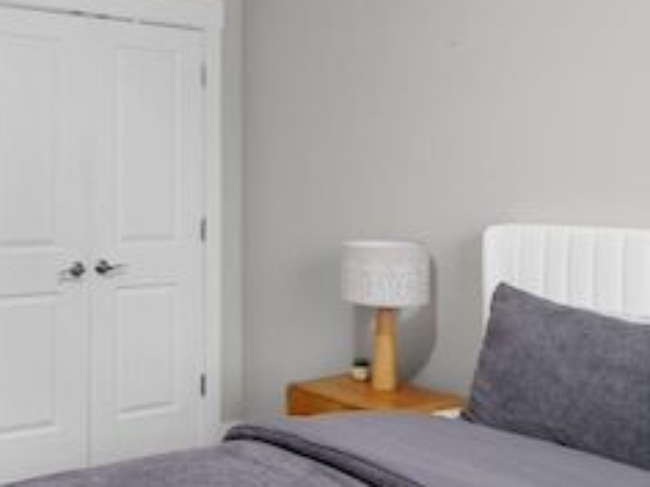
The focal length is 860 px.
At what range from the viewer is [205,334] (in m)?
4.20

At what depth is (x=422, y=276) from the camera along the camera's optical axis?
3250mm

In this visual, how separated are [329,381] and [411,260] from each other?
617 mm

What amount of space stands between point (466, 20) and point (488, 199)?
0.65m

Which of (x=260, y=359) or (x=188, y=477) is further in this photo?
(x=260, y=359)

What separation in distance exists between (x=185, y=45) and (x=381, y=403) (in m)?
1.94

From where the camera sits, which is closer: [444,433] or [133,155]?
[444,433]

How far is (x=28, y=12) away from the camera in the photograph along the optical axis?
344 centimetres

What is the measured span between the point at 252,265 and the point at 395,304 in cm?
123

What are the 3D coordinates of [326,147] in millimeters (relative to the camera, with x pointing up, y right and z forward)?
(425, -11, 3806)

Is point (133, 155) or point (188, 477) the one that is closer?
point (188, 477)

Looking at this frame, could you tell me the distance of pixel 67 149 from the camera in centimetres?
361

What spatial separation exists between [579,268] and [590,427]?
2.17 ft

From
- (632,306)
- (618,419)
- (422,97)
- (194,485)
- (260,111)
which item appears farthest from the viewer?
(260,111)

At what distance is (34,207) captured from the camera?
352 cm

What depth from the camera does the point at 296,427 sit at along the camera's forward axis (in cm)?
224

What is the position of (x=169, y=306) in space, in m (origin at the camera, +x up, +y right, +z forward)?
(-0.30, -0.75, 4.05)

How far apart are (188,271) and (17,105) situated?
116cm

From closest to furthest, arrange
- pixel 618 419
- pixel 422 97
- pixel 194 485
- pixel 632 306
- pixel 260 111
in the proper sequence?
pixel 194 485, pixel 618 419, pixel 632 306, pixel 422 97, pixel 260 111

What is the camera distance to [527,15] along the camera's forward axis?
3053mm

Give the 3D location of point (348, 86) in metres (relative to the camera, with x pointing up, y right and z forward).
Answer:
(0.67, 0.08, 3.69)

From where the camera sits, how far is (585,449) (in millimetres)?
2297

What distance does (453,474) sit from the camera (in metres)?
1.95
